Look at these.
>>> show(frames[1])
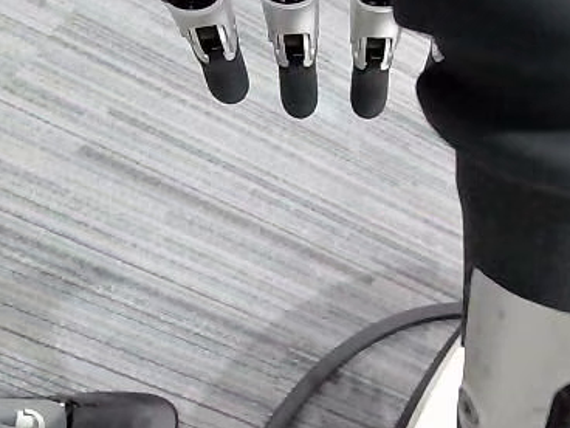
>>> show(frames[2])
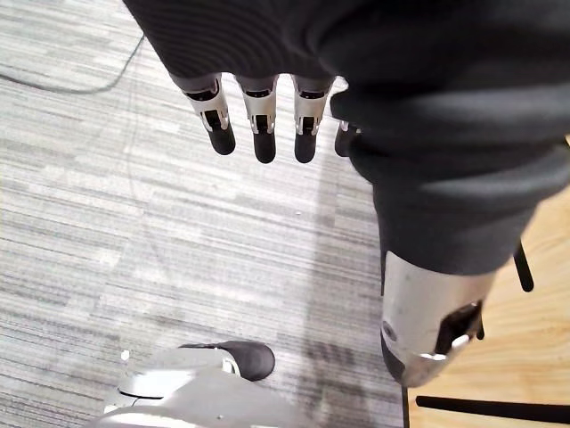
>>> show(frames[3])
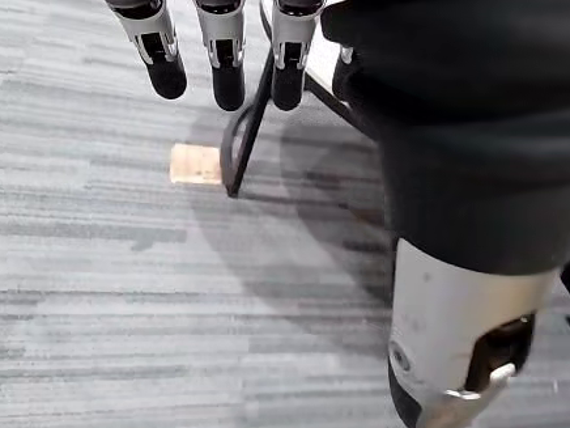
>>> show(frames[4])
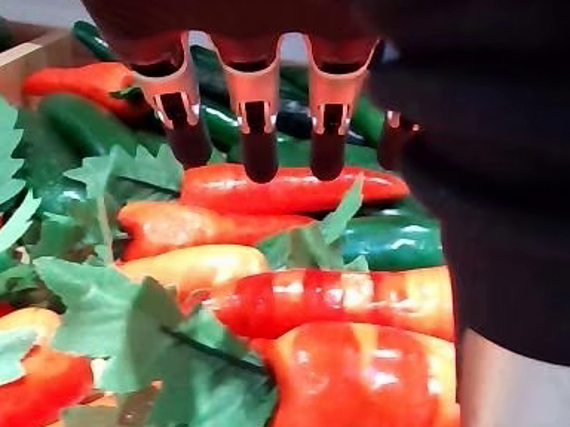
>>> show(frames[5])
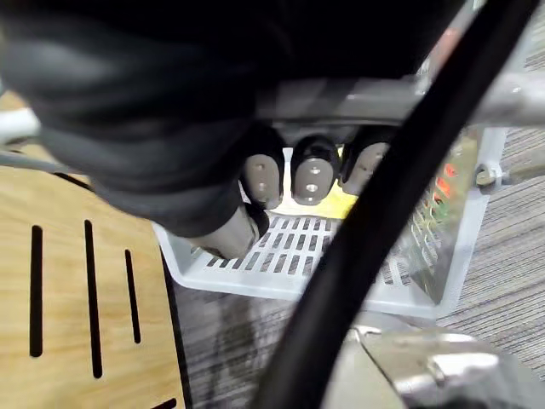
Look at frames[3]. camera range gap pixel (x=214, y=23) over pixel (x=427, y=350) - 5.4 cm.
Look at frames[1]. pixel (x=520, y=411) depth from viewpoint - 7.2 cm.
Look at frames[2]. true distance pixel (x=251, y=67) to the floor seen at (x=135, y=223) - 68.2 cm.
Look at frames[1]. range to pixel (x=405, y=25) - 6.4 cm.
